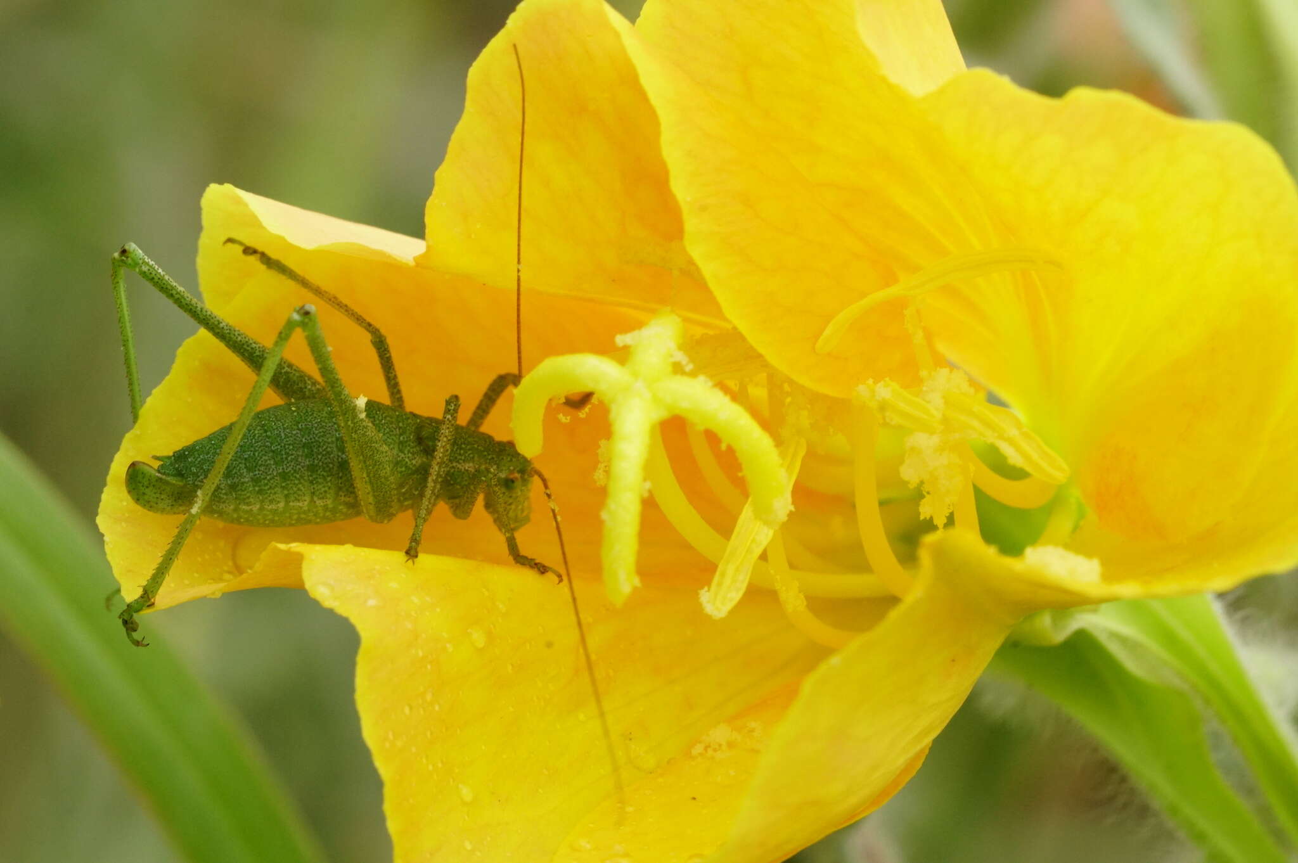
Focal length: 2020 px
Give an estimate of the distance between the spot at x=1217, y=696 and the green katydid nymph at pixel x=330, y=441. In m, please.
0.031 m
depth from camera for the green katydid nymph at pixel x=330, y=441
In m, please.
0.071 m
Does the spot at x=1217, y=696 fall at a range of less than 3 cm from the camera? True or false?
false
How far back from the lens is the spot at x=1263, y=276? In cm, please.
5.8 cm
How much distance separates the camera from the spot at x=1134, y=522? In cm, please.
6.4 cm
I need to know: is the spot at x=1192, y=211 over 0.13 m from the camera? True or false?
false
